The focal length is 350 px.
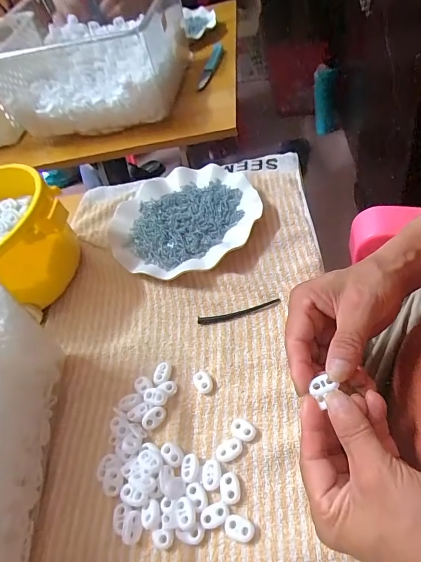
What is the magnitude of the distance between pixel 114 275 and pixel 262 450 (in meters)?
0.283

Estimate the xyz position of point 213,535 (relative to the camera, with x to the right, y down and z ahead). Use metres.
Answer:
(0.003, 0.191, 0.249)

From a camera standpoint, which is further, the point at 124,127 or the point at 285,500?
the point at 124,127

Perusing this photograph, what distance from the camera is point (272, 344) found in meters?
0.332

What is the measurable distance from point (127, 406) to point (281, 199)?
0.983 feet

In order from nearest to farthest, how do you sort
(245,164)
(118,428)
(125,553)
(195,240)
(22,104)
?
(125,553) → (118,428) → (195,240) → (245,164) → (22,104)

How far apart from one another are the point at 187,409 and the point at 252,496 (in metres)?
0.095

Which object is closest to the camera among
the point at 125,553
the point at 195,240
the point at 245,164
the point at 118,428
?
the point at 125,553

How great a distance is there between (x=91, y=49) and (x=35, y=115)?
187mm

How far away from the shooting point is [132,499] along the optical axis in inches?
10.68

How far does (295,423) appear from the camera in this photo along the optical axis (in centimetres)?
27.9

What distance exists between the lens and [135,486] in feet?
0.899

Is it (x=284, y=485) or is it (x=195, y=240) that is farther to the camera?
(x=195, y=240)

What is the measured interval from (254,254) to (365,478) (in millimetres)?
269

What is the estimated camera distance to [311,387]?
0.243 metres

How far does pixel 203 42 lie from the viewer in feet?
2.824

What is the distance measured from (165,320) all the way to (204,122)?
1.443ft

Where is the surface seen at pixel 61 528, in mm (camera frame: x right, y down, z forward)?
(-121, 207, 296)

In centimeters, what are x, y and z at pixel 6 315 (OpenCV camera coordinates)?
(-15.9, 3.1, 31.2)

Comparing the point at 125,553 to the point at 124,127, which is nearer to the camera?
the point at 125,553

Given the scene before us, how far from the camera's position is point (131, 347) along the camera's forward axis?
37.8cm

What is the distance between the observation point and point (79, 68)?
0.750 m

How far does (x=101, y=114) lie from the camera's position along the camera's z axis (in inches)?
25.78
